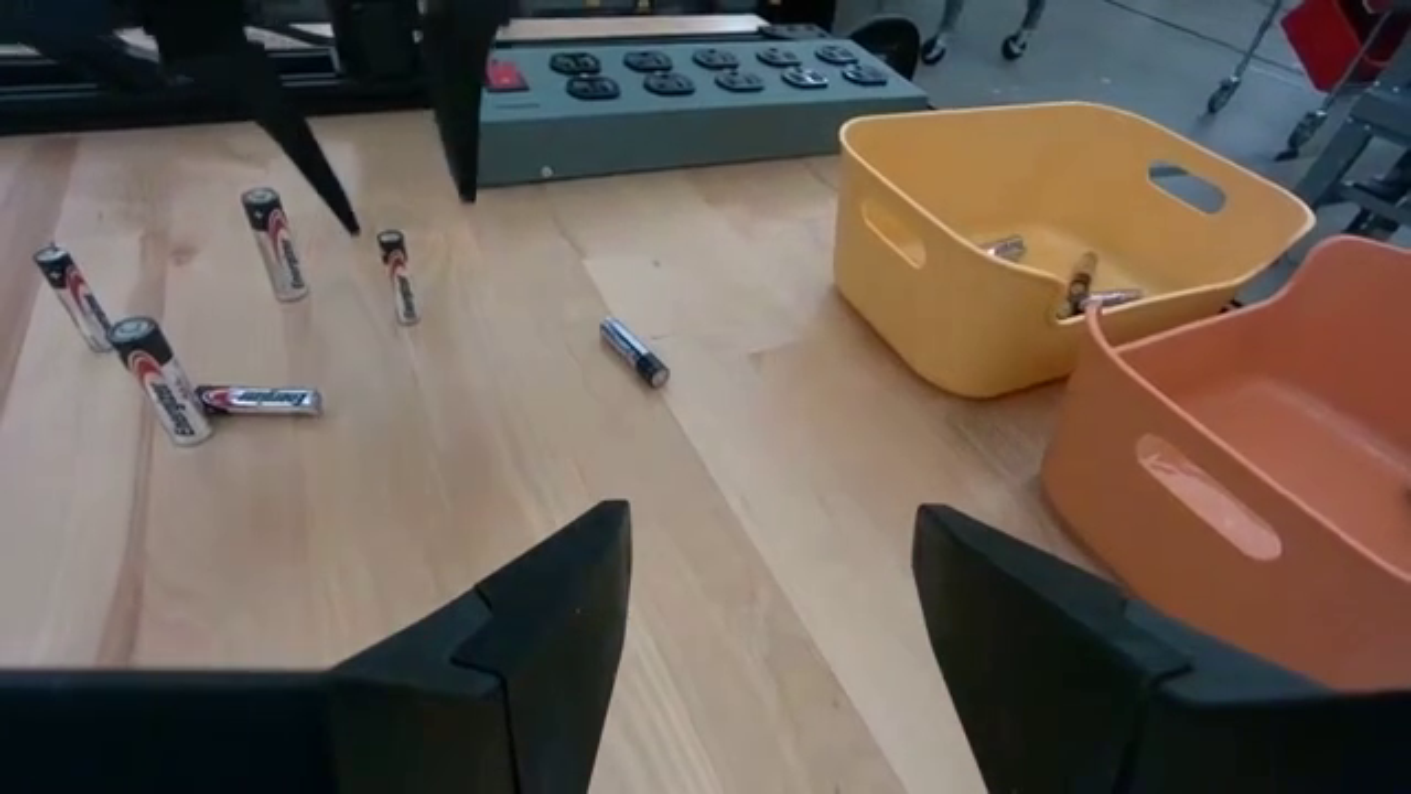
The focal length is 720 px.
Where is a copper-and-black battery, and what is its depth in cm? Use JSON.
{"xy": [56, 263], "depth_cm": 25.6}
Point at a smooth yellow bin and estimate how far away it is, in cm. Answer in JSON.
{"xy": [962, 177], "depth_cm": 39.4}
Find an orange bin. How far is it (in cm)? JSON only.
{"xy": [1226, 462], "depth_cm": 19.6}
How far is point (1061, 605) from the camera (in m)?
0.071
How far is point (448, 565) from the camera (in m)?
0.232
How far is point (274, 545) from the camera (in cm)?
23.0
